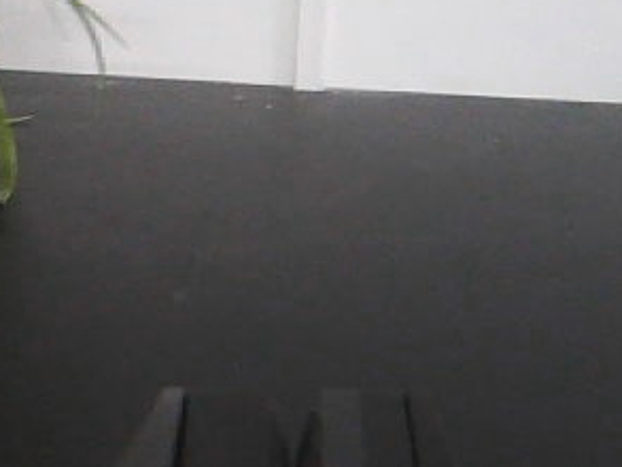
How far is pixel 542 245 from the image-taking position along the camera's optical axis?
0.68m

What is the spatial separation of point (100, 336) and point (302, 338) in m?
0.10

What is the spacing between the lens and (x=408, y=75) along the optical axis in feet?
3.39

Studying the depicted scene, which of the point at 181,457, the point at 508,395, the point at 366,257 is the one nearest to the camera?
the point at 181,457

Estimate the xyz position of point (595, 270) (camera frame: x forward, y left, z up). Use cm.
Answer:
(64.3, -17.3, -2.2)

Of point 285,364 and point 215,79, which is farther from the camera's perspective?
point 215,79

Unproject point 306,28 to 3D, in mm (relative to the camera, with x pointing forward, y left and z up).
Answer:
(1006, 4, 198)

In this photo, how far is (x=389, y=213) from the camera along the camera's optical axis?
715 mm

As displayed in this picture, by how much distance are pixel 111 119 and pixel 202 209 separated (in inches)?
8.88

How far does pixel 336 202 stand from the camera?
727 mm

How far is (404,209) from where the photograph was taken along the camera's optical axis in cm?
72.1

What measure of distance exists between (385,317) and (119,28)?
1.828 feet

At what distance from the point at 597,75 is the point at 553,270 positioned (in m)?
0.46

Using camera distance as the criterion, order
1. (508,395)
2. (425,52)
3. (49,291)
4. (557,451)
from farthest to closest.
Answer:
(425,52) > (49,291) > (508,395) > (557,451)

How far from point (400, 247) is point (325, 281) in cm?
7.5

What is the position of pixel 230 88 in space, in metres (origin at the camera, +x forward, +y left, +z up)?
(1.013, 0.078, 0.141)

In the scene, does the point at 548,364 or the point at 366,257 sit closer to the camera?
the point at 548,364

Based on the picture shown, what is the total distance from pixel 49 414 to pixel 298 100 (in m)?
0.57

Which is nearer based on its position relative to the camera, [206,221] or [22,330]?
[22,330]

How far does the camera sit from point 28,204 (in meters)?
0.69

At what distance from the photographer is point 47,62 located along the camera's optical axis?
3.363ft

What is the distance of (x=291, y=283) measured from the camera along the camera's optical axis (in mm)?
596

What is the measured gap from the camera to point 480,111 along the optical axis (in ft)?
3.21
